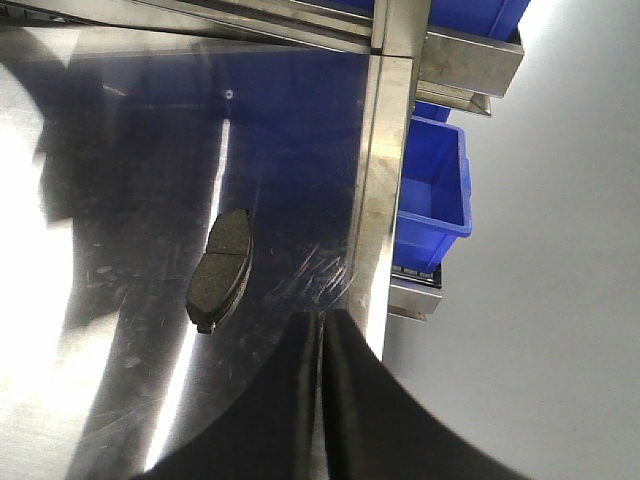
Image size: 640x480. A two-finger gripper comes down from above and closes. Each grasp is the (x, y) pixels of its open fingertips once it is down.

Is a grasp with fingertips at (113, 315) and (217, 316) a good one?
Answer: No

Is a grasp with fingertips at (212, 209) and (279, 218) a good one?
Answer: No

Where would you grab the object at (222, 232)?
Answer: [[191, 260], [265, 269]]

